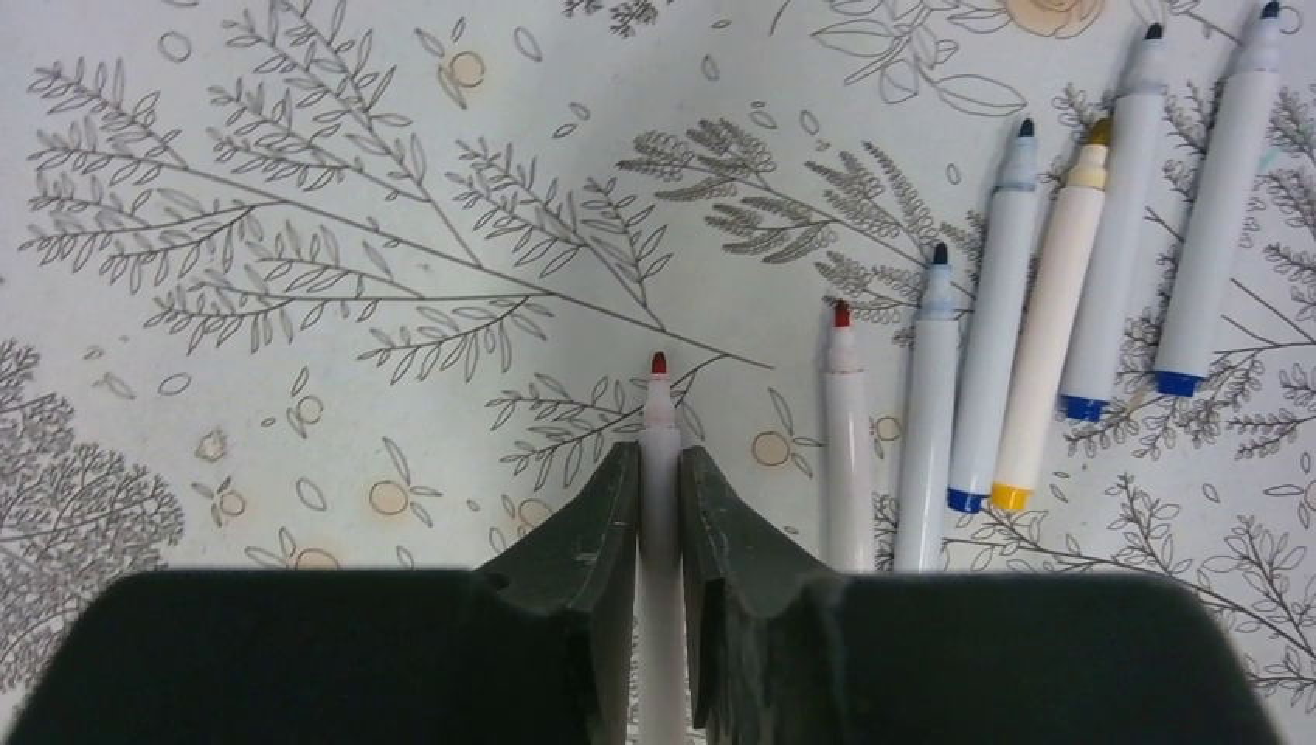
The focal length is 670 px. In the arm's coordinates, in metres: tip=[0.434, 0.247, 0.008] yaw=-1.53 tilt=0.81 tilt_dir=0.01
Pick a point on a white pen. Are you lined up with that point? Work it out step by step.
White pen: pixel (1226, 179)
Spot straight below the gripper: (660, 462)
Error right in the picture ≈ 0.124 m
Error up in the picture ≈ 0.062 m
Picture right, in the arm's axes = (cos(yaw), sin(yaw)) = (cos(-1.53), sin(-1.53)) = (0.041, -0.999)
Picture up, in the arm's axes = (-sin(yaw), cos(yaw)) = (0.999, 0.041)
Move = error right * picture right + error up * picture up = 0.124 * (0.041, -0.999) + 0.062 * (0.999, 0.041) = (0.067, -0.121) m
Goal = tip + move = (0.434, 0.247) + (0.067, -0.121) = (0.501, 0.126) m
Length of the move = sqrt(0.067^2 + (-0.121)^2) = 0.138 m
Lined up (within 0.02 m)? 0.138 >= 0.02, so no
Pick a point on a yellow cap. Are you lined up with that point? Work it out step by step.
Yellow cap: pixel (1007, 495)
Spot straight below the gripper: (660, 462)
Error right in the picture ≈ 0.077 m
Error up in the picture ≈ -0.008 m
Picture right, in the arm's axes = (cos(yaw), sin(yaw)) = (cos(-1.53), sin(-1.53)) = (0.041, -0.999)
Picture up, in the arm's axes = (-sin(yaw), cos(yaw)) = (0.999, 0.041)
Move = error right * picture right + error up * picture up = 0.077 * (0.041, -0.999) + (-0.008) * (0.999, 0.041) = (-0.005, -0.077) m
Goal = tip + move = (0.434, 0.247) + (-0.005, -0.077) = (0.429, 0.170) m
Length of the move = sqrt((-0.005)^2 + (-0.077)^2) = 0.077 m
Lined up (within 0.02 m)? 0.077 >= 0.02, so no
